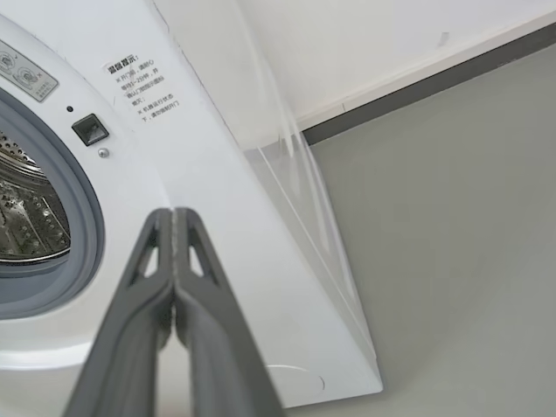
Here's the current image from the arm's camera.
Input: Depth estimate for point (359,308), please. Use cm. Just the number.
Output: 66.2
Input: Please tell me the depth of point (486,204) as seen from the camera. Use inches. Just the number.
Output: 29.4
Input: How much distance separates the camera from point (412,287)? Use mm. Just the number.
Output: 696
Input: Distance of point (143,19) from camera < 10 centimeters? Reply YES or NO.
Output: NO.
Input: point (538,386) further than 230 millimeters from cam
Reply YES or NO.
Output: YES.
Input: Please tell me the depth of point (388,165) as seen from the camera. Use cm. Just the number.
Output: 89.5
